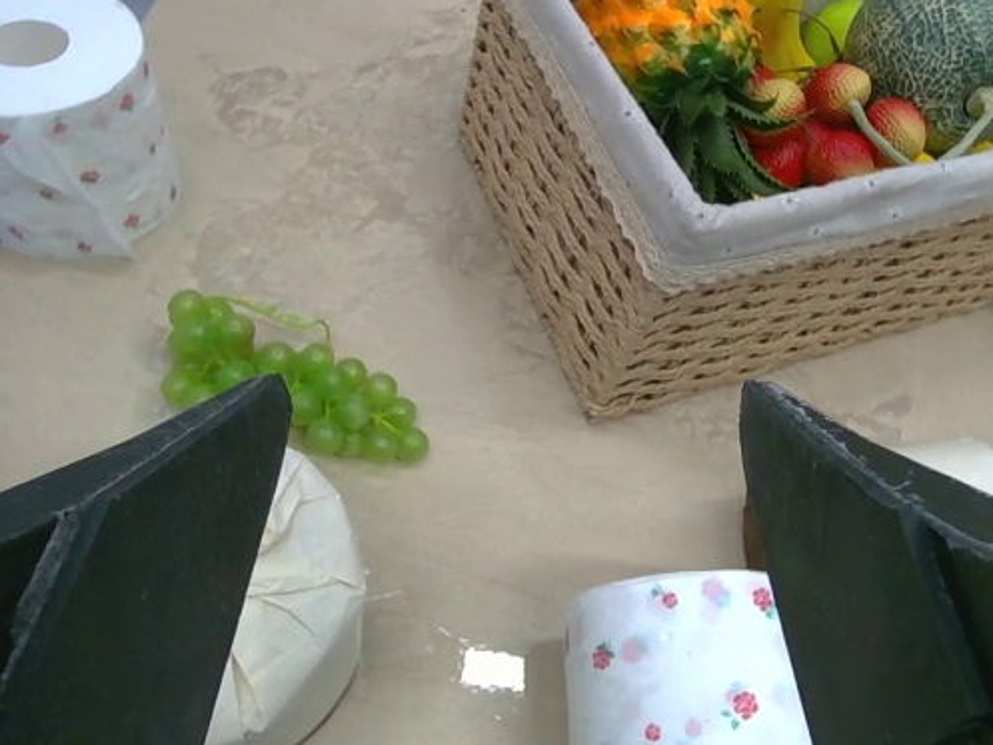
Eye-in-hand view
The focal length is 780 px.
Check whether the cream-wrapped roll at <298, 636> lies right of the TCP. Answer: no
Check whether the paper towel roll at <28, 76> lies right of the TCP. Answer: no
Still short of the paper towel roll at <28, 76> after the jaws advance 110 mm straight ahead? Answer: yes
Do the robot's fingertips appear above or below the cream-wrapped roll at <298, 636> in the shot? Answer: above
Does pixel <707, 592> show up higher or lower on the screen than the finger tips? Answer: lower
